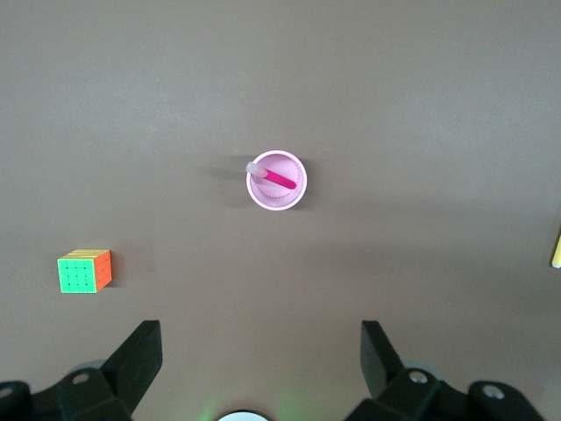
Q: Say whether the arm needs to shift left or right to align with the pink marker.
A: left
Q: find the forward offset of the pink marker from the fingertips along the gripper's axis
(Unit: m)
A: about 0.340 meters
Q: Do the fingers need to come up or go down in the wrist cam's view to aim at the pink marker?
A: up
